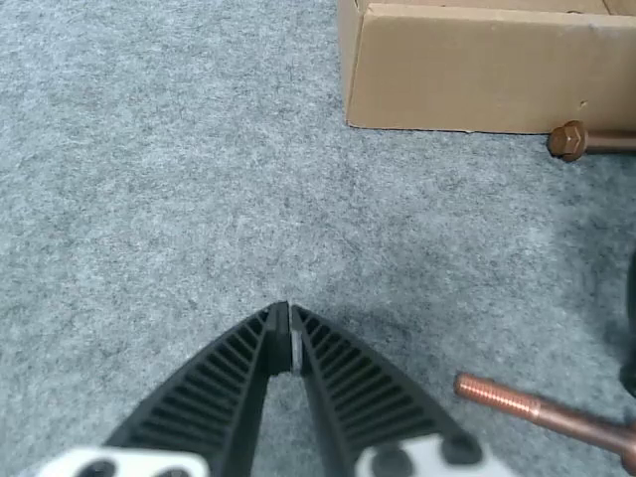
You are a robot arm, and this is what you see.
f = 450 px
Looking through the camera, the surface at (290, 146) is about 0.23 m away.
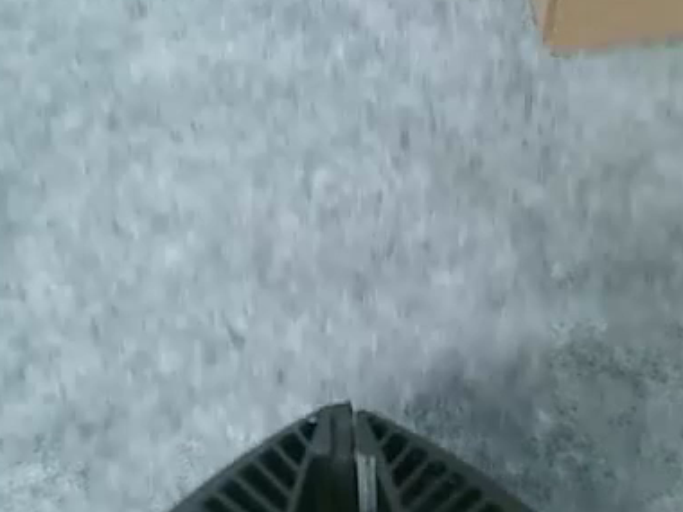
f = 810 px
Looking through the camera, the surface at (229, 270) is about 0.19 m away.
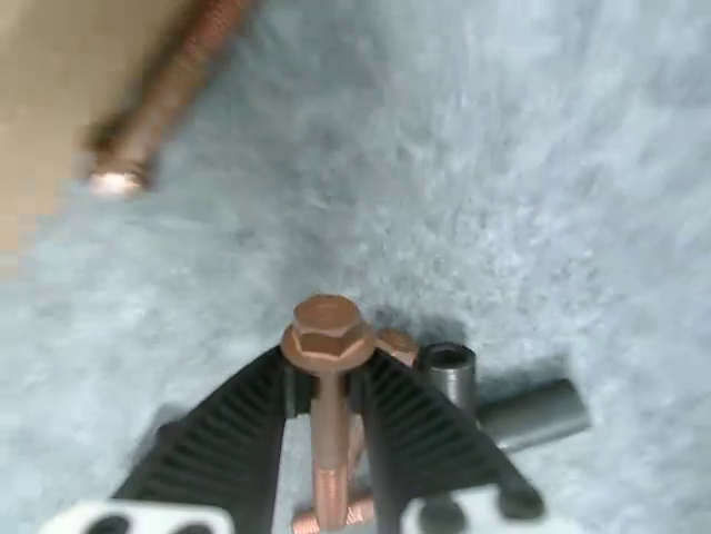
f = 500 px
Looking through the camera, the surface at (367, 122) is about 0.14 m away.
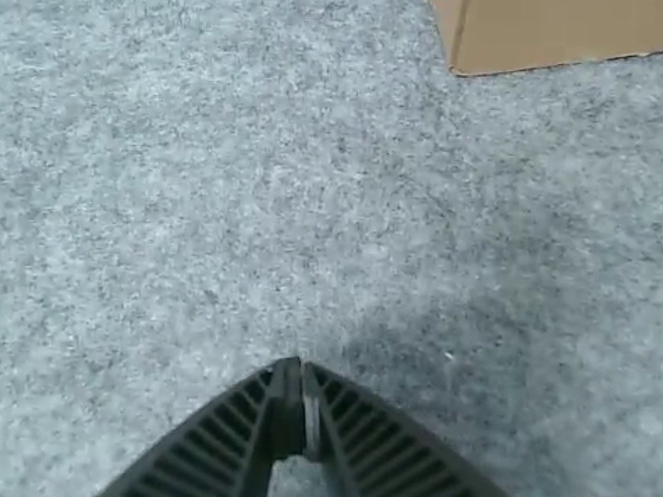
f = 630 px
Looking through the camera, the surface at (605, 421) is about 0.17 m away.
